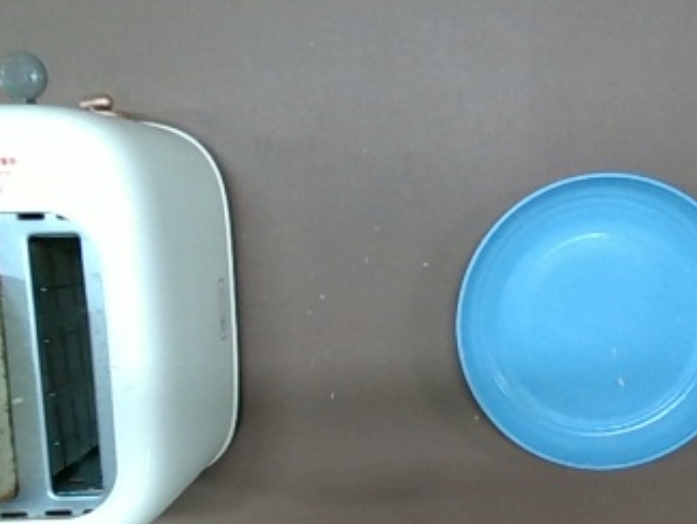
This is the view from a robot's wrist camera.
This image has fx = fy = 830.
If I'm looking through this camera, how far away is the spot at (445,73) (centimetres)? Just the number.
55.2
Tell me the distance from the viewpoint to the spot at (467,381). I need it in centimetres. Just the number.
56.4
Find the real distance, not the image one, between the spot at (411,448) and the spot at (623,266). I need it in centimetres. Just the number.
19.2
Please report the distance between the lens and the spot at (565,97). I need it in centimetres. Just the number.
54.5
